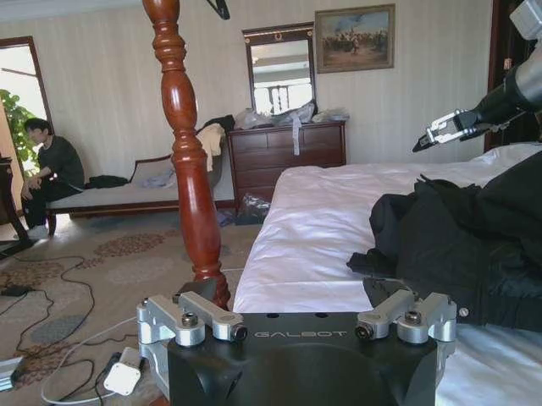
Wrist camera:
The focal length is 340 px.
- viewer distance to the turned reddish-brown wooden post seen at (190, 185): 0.8 m.
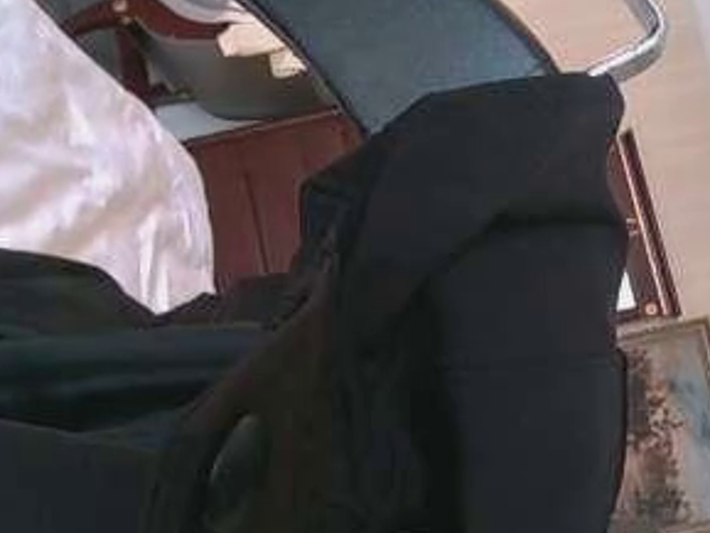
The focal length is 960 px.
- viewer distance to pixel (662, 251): 3.6 m.
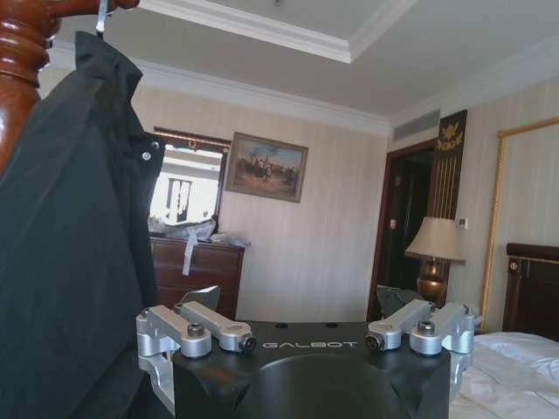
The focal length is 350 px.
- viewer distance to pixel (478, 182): 2.6 m.
